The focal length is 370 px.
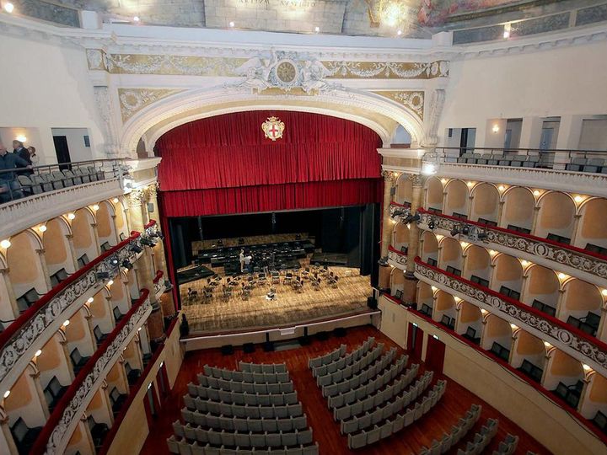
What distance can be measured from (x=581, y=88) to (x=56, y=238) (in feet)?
46.8

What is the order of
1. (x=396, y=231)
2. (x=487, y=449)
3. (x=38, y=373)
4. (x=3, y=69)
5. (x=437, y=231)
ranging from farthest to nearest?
1. (x=396, y=231)
2. (x=437, y=231)
3. (x=487, y=449)
4. (x=3, y=69)
5. (x=38, y=373)

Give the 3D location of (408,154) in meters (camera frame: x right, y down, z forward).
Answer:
(4.07, -2.82, 14.29)

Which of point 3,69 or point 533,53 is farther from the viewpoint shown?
point 533,53

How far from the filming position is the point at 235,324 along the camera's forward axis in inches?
644

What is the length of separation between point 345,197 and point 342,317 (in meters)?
5.44

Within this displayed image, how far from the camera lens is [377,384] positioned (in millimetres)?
12601

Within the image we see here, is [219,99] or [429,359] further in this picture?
[429,359]

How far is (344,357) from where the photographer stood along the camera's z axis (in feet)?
46.6

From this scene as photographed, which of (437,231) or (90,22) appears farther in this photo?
(437,231)

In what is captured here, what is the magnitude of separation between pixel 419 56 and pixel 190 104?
8017 millimetres

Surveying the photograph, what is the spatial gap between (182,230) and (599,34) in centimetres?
1973

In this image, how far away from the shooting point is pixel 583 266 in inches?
360

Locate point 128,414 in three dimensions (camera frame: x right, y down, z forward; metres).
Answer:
(-4.62, 4.94, 9.91)

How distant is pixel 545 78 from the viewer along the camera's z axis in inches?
437

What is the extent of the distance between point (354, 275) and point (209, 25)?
557 inches

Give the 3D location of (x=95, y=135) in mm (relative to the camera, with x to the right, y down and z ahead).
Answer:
(-6132, -2728, 11071)

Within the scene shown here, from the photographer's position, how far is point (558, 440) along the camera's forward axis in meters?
10.2

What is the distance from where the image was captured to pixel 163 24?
460 inches

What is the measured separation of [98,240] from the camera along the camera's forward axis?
987 cm

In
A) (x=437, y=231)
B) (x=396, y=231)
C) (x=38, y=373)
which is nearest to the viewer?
(x=38, y=373)

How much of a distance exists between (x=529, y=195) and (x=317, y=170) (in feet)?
25.7

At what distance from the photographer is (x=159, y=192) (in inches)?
563
